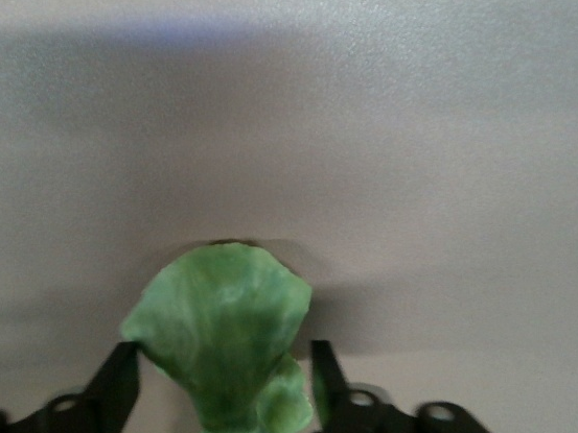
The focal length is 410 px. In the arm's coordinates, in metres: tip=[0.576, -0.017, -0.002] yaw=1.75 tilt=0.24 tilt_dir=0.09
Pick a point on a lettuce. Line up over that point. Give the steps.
Lettuce: at (223, 337)
Spot straight below the gripper: (224, 355)
Gap right in the image ≈ 0.002 m
Gap up in the image ≈ 0.029 m
Image right, in the arm's axes = (cos(yaw), sin(yaw)) = (cos(1.75), sin(1.75)) = (-0.178, 0.984)
Image up, in the arm's axes = (-sin(yaw), cos(yaw)) = (-0.984, -0.178)
Move = gap right × image right + gap up × image up = 0.002 × (-0.178, 0.984) + 0.029 × (-0.984, -0.178) = (-0.029, -0.003) m
New position = tip + move = (0.576, -0.017) + (-0.029, -0.003) = (0.547, -0.020) m
Distance to move = √((-0.029)² + (-0.003)²) = 0.029 m
Already lined up (within 0.02 m)? 0.029 ≥ 0.02, so no
